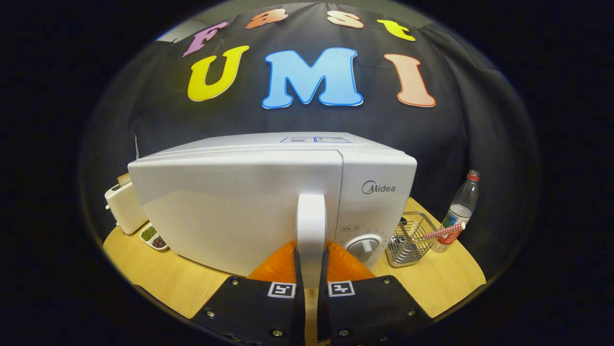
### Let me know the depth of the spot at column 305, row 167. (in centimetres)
About 10.8 centimetres.

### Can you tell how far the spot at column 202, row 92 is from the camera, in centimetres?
About 45.1 centimetres.

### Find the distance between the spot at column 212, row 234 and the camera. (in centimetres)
About 13.6 centimetres.

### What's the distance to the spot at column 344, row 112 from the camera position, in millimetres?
About 479 millimetres.

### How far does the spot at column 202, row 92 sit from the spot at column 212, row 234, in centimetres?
About 68.6 centimetres.

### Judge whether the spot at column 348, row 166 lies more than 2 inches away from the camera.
Yes.

